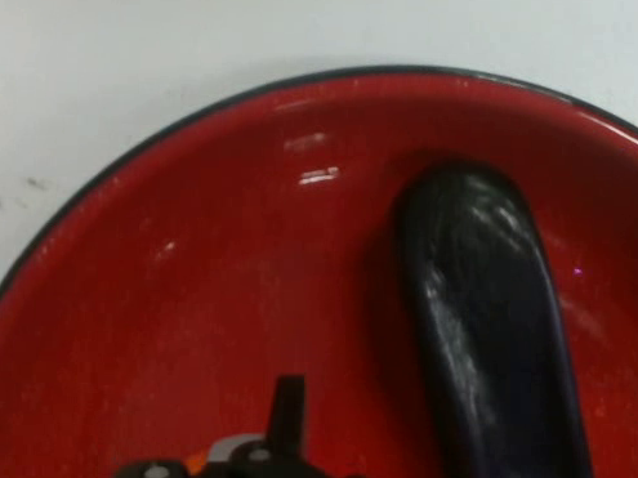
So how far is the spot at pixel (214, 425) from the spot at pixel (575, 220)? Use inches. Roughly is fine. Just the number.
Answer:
5
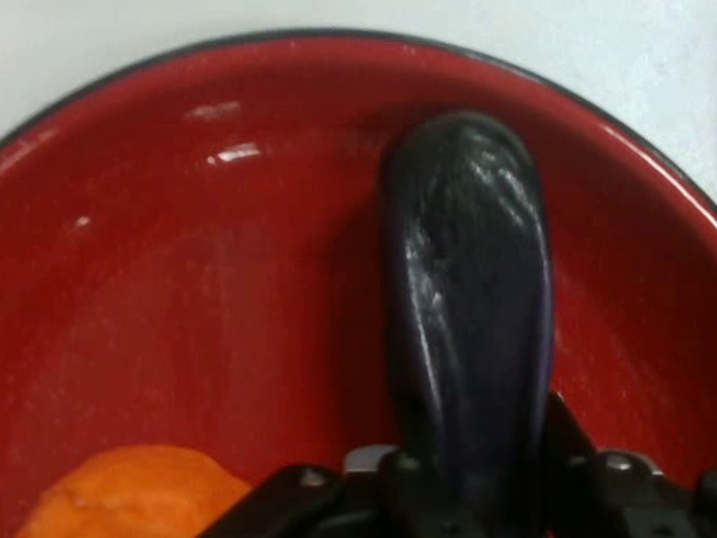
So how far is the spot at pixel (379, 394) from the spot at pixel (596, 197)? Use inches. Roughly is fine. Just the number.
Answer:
3
